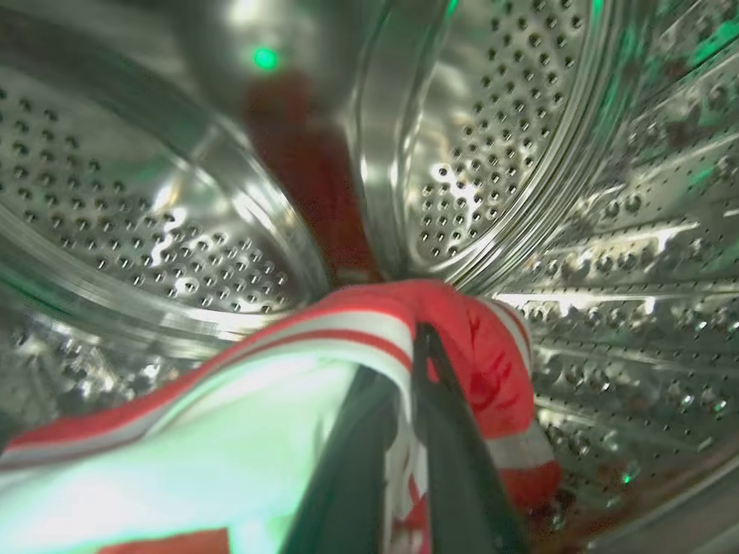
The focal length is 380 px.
Verify: point (719,322) has smaller depth from the camera than point (649,248).
A. No B. Yes
=> B. Yes
How much distance separates the camera from point (587,425)?
A. 13.8 in B. 4.1 in C. 7.5 in
=> C. 7.5 in
How far is point (719,322) located from point (634,348)?
A. 1.7 in B. 0.8 in
=> A. 1.7 in
Determine the distance from point (705,170) to point (688,63).
A. 3.8 in B. 2.4 in
=> B. 2.4 in
